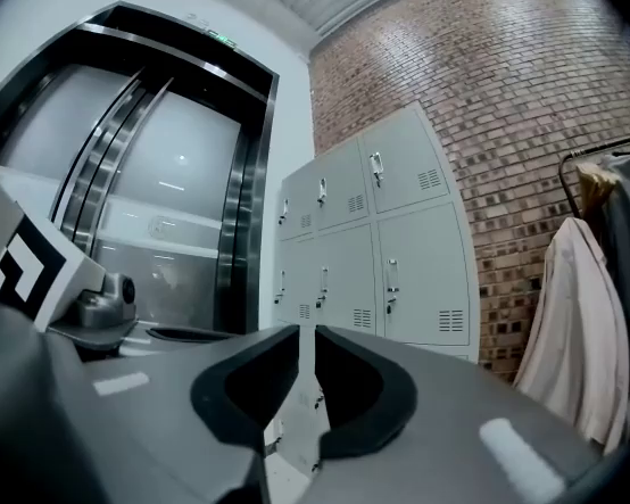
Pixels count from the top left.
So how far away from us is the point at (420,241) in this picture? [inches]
~19.7 inches
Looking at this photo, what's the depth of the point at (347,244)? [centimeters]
~68.7 centimeters
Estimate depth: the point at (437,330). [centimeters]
~42.4 centimeters
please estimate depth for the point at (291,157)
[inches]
~49.3 inches
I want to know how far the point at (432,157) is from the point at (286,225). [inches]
~30.9 inches
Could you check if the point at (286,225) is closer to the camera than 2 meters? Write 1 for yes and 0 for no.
1
